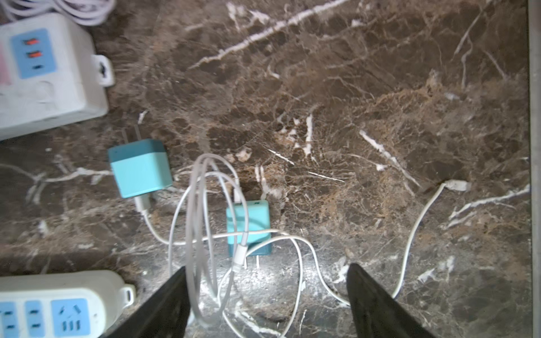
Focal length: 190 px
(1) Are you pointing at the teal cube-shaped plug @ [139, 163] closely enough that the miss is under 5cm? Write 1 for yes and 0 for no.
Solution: 0
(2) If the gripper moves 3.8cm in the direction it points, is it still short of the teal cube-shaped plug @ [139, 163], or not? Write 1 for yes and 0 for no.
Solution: 1
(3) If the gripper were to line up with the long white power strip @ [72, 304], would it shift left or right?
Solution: left
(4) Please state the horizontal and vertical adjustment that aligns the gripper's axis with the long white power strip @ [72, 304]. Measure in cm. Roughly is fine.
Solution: left: 18cm; down: 9cm
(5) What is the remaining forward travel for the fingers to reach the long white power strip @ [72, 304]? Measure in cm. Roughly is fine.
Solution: 4cm
